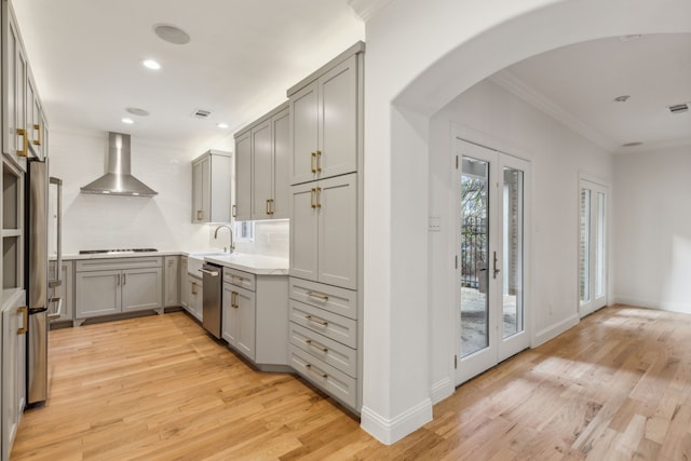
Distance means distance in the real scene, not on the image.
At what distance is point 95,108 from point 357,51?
3734 mm

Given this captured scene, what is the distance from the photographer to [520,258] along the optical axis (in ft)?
11.3

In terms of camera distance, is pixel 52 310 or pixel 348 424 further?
pixel 52 310

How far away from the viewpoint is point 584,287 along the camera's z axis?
5039mm

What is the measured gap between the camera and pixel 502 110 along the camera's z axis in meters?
3.16

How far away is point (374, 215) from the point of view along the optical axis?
210cm

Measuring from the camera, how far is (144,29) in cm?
255

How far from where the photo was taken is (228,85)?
139 inches

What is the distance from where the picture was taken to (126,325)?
449 centimetres

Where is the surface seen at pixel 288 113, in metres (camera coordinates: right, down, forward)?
(-0.53, -1.09, 3.12)

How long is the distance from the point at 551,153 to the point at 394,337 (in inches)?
127

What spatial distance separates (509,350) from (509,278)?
2.30 feet

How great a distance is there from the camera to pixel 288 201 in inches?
124

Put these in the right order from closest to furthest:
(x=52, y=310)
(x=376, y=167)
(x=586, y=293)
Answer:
(x=376, y=167) → (x=52, y=310) → (x=586, y=293)

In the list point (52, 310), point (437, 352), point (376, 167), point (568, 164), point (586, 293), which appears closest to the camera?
point (376, 167)

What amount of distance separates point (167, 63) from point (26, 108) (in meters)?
1.23

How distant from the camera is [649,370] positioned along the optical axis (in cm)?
310

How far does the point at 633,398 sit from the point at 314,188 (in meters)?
2.94

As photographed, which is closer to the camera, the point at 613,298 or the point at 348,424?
the point at 348,424

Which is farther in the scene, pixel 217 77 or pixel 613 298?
pixel 613 298

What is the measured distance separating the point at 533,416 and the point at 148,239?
5675 mm

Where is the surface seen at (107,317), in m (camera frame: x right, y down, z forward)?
(-3.35, 1.23, 4.71)

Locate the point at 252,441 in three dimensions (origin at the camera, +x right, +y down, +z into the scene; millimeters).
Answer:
(-566, 1275, 2027)
